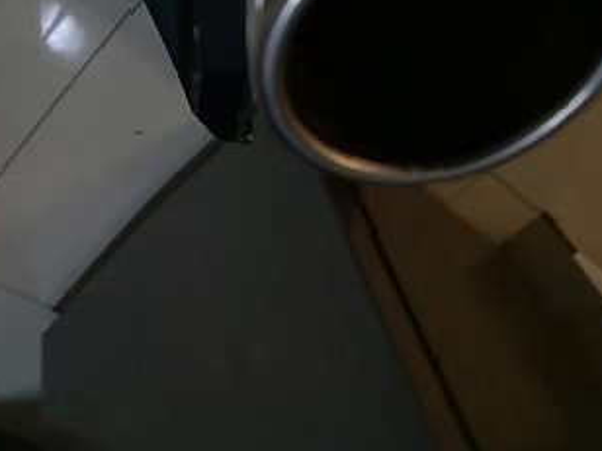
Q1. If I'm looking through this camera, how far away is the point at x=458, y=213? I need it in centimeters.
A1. 118.0

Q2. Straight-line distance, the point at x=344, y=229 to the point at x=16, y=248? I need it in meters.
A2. 0.515

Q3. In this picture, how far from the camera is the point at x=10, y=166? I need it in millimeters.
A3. 944

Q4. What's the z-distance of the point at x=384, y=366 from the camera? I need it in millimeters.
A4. 652

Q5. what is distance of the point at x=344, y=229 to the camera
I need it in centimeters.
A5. 76.0

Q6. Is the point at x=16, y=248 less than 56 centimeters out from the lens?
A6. no

